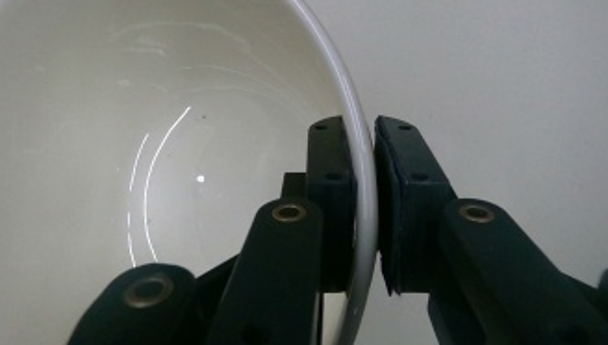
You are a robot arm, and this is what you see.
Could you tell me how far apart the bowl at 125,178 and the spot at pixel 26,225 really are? 4.0 centimeters
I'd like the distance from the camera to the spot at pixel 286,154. 16.7 centimeters
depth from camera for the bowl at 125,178 18.2 centimeters
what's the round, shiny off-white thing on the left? looks like a bowl
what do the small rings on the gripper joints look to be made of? brass-colored metal
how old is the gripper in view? Can't tell the gripper's age from a photo.
